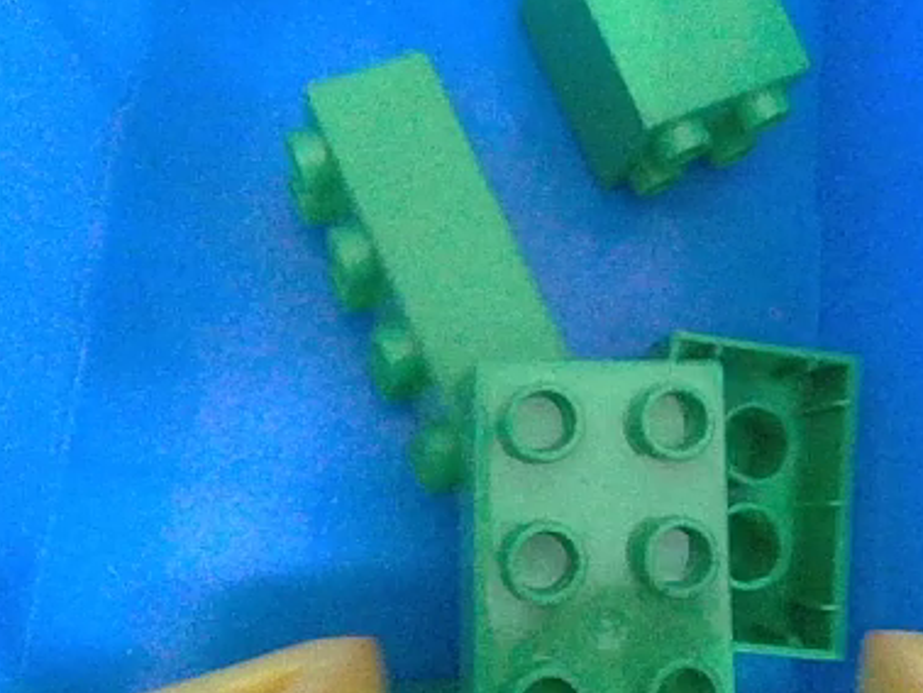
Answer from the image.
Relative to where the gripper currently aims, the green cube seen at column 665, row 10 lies 0.7cm to the right and 5.2cm up.
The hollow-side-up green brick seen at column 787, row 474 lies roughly 6.9cm from the fingertips.
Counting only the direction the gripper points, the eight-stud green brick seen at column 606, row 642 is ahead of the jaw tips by 2.0cm.
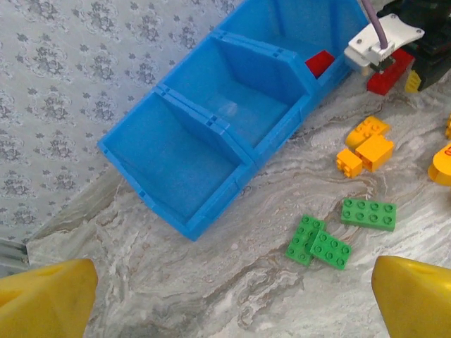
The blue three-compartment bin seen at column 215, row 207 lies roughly 32.6cm from the fingertips.
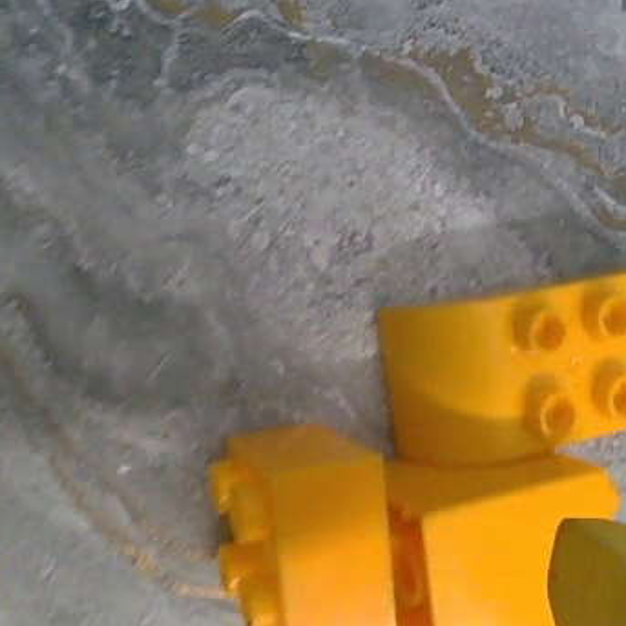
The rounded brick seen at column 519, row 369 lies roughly 6.9cm from the fingertips.
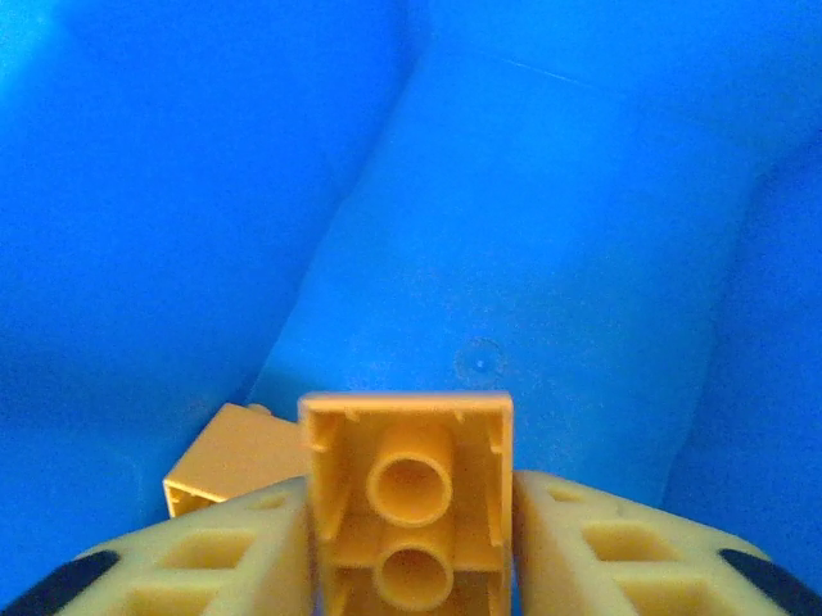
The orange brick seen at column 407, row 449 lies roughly 2.2cm from the fingertips.
